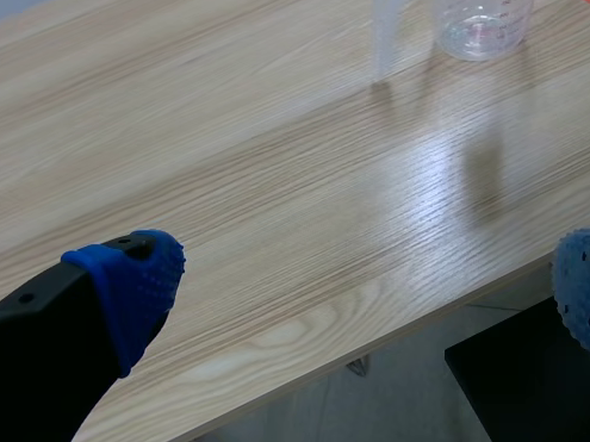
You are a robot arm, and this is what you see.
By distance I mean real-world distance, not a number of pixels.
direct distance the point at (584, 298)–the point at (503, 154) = 0.249 metres
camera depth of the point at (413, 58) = 0.397 metres
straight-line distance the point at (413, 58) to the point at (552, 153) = 0.148 metres
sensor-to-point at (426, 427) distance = 0.898 metres
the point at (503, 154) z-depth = 0.319 metres
